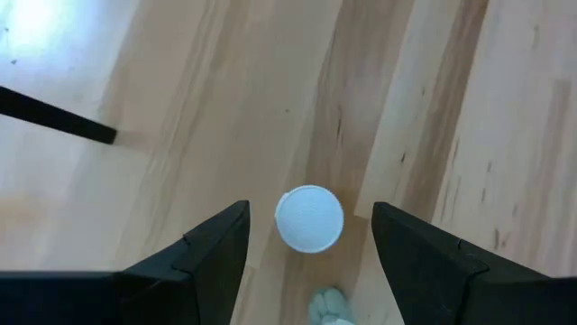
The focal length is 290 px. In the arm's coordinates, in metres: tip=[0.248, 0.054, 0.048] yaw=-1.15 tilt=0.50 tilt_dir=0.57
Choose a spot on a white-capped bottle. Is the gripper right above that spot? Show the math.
White-capped bottle: pixel (308, 218)
Where the gripper would land: (317, 215)
Gap right in the picture ≈ -0.004 m
Gap up in the picture ≈ -0.001 m
Picture right, in the arm's axes = (cos(yaw), sin(yaw)) = (cos(-1.15), sin(-1.15)) = (0.408, -0.913)
Picture up, in the arm's axes = (-sin(yaw), cos(yaw)) = (0.913, 0.408)
Move = gap right * picture right + gap up * picture up = -0.004 * (0.408, -0.913) + (-0.001) * (0.913, 0.408) = (-0.003, 0.003) m
Goal = tip + move = (0.248, 0.054) + (-0.003, 0.003) = (0.245, 0.057) m
Length of the move = sqrt((-0.003)^2 + 0.003^2) = 0.004 m
Lined up (within 0.02 m)? 0.004 < 0.02, so yes
